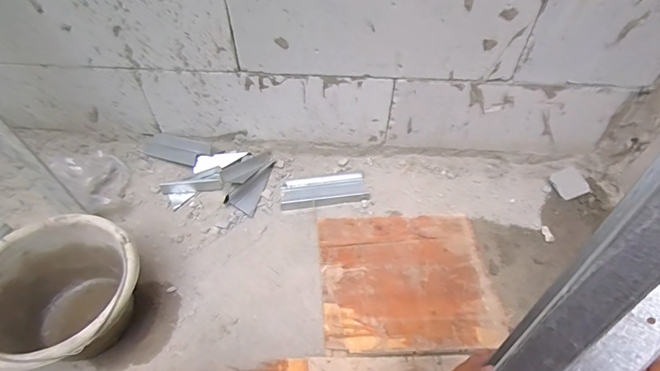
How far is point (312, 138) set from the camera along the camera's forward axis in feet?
3.33

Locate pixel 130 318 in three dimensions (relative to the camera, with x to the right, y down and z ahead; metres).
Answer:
(-0.393, 0.262, 0.734)

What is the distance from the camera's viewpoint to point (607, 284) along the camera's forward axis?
207 millimetres

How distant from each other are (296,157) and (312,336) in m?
0.48

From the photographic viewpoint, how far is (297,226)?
0.89 metres

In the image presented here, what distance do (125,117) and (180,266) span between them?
1.593ft

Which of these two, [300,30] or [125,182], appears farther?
[125,182]

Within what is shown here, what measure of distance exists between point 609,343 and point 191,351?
2.194ft

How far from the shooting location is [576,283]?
218mm

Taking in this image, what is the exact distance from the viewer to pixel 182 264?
2.671ft

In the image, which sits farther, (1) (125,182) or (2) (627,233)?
(1) (125,182)

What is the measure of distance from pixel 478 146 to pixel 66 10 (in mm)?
993

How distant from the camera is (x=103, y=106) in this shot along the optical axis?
0.98 meters

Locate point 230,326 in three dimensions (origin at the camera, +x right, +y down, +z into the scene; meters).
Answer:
(-0.195, 0.275, 0.734)

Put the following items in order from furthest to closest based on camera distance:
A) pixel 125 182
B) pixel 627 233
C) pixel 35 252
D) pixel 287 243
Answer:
pixel 125 182, pixel 287 243, pixel 35 252, pixel 627 233

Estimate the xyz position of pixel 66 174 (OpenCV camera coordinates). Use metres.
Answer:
(-0.694, -0.030, 0.987)

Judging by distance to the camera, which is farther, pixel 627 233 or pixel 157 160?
pixel 157 160

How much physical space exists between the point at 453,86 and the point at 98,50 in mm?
803

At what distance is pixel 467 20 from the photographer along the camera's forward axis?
29.46 inches

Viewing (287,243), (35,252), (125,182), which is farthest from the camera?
(125,182)

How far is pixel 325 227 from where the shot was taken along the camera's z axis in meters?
0.88

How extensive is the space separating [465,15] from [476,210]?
0.44 meters

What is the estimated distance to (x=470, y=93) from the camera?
0.87 m
